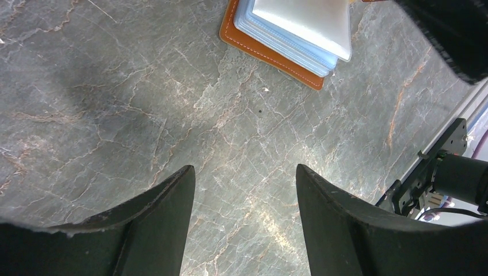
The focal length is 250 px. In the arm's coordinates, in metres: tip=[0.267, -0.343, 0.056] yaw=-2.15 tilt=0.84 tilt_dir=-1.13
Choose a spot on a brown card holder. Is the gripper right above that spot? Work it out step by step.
Brown card holder: pixel (232, 37)
Where the gripper would land: (214, 153)
Offset right in the picture ≈ 0.012 m
Offset up in the picture ≈ 0.083 m
Picture right, in the arm's axes = (cos(yaw), sin(yaw)) = (cos(-2.15), sin(-2.15)) = (-0.547, -0.837)
Picture up, in the arm's axes = (-sin(yaw), cos(yaw)) = (0.837, -0.547)
Move = offset right × picture right + offset up × picture up = 0.012 × (-0.547, -0.837) + 0.083 × (0.837, -0.547) = (0.063, -0.055) m
Goal = tip + move = (0.267, -0.343) + (0.063, -0.055) = (0.330, -0.398) m
Distance to move = √(0.063² + (-0.055)²) = 0.084 m
Lined up (within 0.02 m)? 0.084 ≥ 0.02, so no
